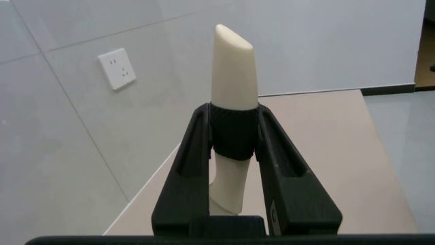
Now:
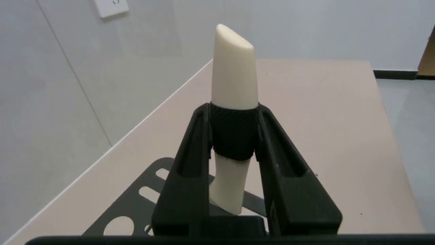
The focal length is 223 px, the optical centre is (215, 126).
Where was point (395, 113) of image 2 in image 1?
[401, 127]
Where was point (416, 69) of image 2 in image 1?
[413, 81]
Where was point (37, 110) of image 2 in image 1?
[64, 180]
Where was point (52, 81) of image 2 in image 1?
[75, 152]
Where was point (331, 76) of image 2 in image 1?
[325, 108]
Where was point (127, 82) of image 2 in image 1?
[138, 140]
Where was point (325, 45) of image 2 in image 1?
[319, 71]
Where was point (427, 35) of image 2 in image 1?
[414, 51]
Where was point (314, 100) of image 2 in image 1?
[312, 134]
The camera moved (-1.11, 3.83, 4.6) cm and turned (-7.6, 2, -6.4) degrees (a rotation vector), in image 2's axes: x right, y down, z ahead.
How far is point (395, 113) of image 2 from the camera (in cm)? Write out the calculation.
In image 1: (401, 127)
Lens distortion: small
With the camera's turn undone = (401, 127) rotated by (7.6, -2, 6.4) degrees = (389, 118)
Parallax in x = 389 − 395 = -6 px, too small to triangulate
Depth ≈ 154.5 cm
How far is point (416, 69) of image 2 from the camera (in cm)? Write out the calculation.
In image 1: (413, 81)
Lens distortion: small
With the camera's turn undone = (413, 81) rotated by (7.6, -2, 6.4) degrees = (410, 73)
Parallax in x = 410 − 416 = -6 px, too small to triangulate
Depth ≈ 174.6 cm
